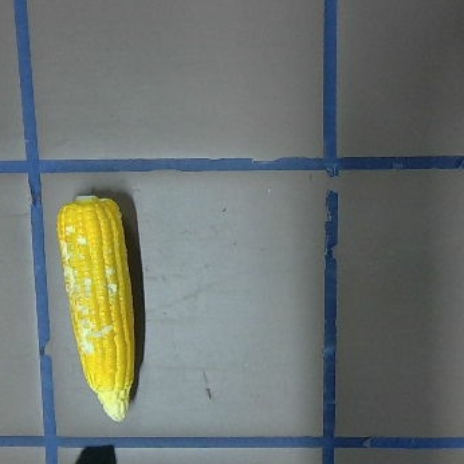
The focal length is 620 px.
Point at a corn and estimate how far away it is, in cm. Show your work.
Pixel: (93, 246)
Endpoints: (85, 195), (118, 420)
Apparent size = √((118 − 85)² + (420 − 195)²) = 227 px
Actual size ≈ 18.3 cm
Distance = focal length × actual size / apparent size = 620 × 18.3 / 227 = 50.0 cm
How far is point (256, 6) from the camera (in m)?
0.47
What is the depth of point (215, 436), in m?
0.54
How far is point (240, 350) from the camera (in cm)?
52.2
